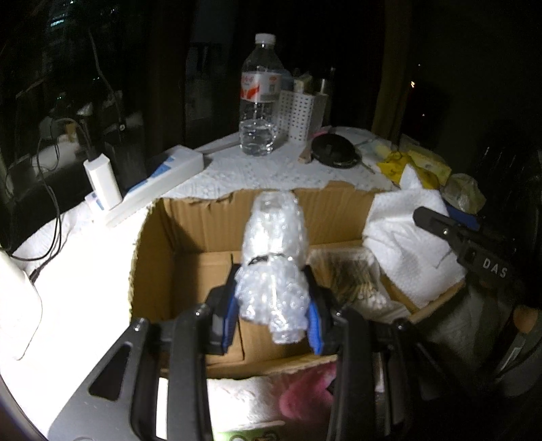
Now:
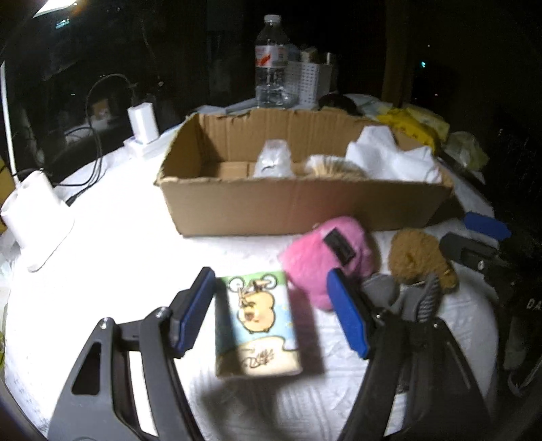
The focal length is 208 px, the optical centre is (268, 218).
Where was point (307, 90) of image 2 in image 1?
[298, 126]
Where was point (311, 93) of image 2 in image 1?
[302, 129]
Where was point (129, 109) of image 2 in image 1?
[85, 164]
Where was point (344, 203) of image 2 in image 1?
hidden
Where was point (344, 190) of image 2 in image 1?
hidden
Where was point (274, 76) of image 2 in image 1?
[262, 112]
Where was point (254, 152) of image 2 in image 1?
[239, 239]
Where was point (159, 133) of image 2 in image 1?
[122, 196]
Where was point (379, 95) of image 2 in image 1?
[371, 122]
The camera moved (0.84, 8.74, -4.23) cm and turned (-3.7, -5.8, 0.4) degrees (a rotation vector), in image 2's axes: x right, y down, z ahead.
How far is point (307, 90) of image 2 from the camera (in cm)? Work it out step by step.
Same point in image 1: (298, 126)
Lens distortion: too large to triangulate
Estimated depth ≈ 42.6 cm
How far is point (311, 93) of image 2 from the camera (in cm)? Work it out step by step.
Same point in image 1: (302, 129)
Lens distortion: too large to triangulate
Estimated depth ≈ 42.7 cm
